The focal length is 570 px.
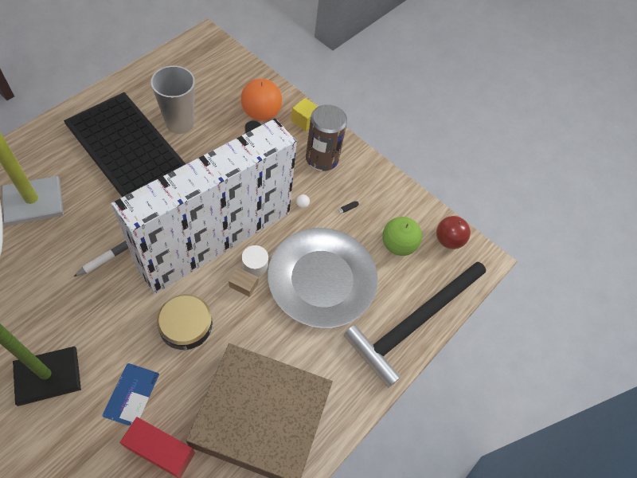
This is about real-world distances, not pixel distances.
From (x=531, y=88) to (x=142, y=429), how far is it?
2.36 m

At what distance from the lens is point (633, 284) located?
212.5 centimetres

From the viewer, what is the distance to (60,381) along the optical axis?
0.85 meters

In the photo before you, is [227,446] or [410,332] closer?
[227,446]

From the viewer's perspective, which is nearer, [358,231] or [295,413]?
[295,413]

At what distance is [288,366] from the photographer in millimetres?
853

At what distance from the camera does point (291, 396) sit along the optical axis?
2.728 ft

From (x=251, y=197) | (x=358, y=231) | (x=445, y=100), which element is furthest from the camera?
(x=445, y=100)

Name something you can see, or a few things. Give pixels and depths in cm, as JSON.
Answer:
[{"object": "card", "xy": [130, 394], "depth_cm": 86.3}, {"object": "box", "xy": [259, 414], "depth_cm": 81.4}, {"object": "plate", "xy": [322, 277], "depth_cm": 98.8}, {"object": "keyboard", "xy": [123, 143], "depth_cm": 106.9}]

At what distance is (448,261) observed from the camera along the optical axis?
40.71 inches

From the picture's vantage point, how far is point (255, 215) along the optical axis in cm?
96.8

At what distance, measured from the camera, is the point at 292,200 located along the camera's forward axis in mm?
1065

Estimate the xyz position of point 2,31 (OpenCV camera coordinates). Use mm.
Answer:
(-1350, -887, 2429)

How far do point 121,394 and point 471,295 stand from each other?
604 millimetres

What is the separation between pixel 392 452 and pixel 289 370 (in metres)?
1.04

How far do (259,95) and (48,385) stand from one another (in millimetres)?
621

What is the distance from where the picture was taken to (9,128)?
2.19m

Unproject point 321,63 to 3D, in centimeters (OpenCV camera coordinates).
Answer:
(1.2, -78.1, 252.5)
